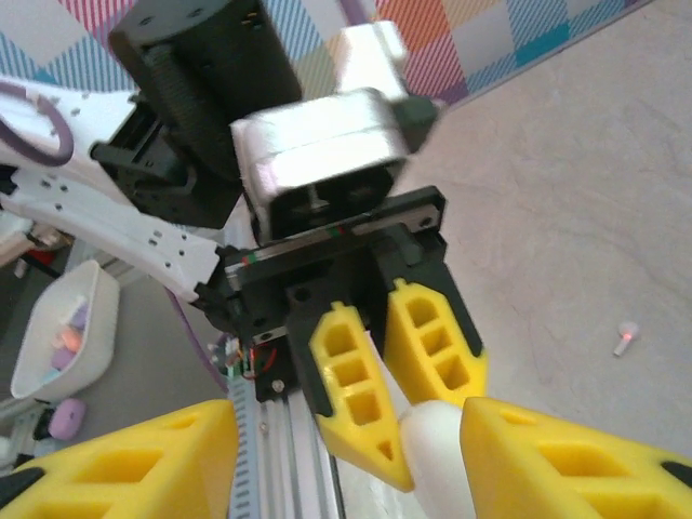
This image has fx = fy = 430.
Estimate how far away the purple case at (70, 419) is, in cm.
66.0
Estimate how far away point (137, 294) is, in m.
0.777
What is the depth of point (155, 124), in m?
0.188
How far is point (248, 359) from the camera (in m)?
0.537
